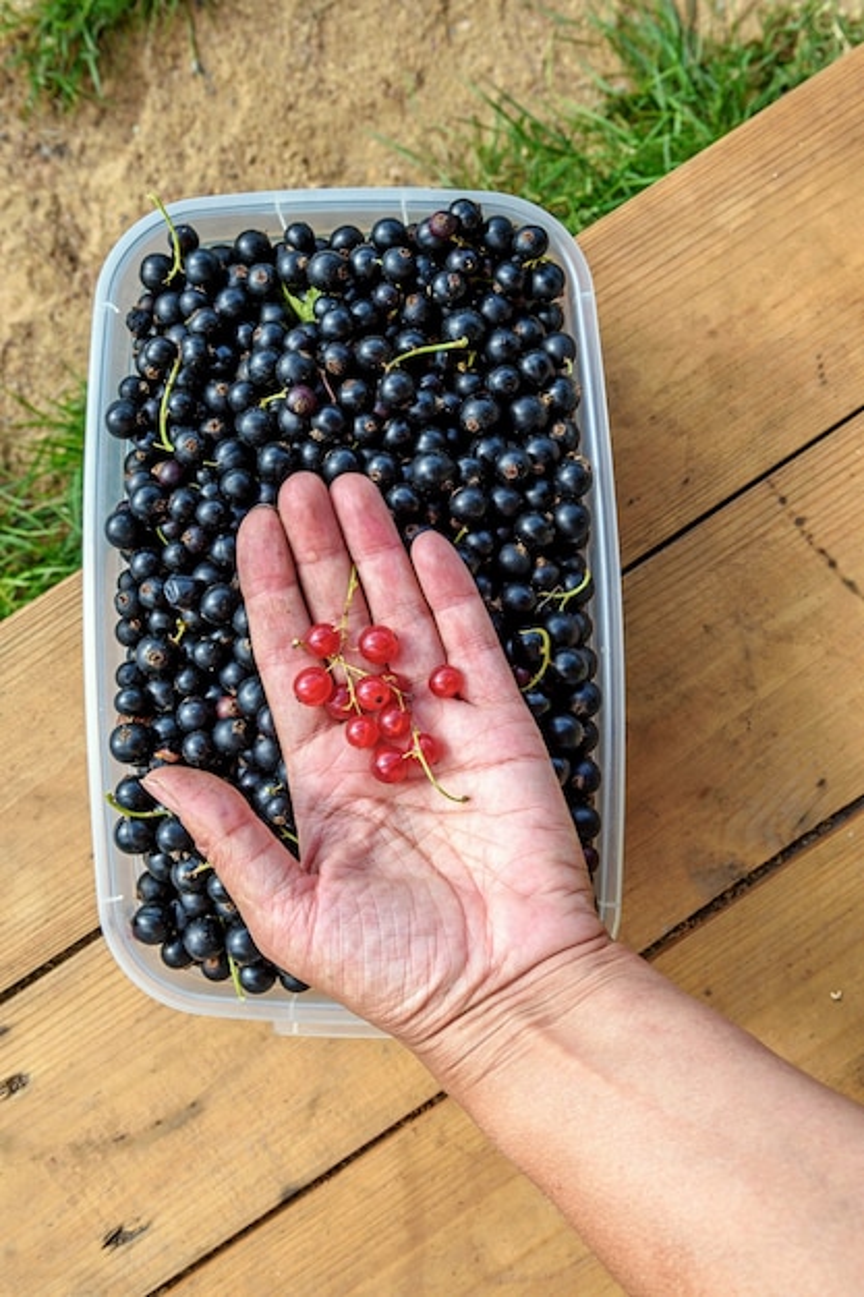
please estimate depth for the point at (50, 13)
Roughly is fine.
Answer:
79 centimetres from the camera.
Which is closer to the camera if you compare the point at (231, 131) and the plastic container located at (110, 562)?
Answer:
That's the plastic container located at (110, 562).
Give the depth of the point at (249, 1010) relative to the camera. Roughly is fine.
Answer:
That's 60 centimetres.
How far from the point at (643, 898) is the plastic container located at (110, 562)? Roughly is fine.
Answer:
22 centimetres or so.
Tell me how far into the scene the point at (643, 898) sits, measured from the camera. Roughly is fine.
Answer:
It's roughly 62 centimetres from the lens.
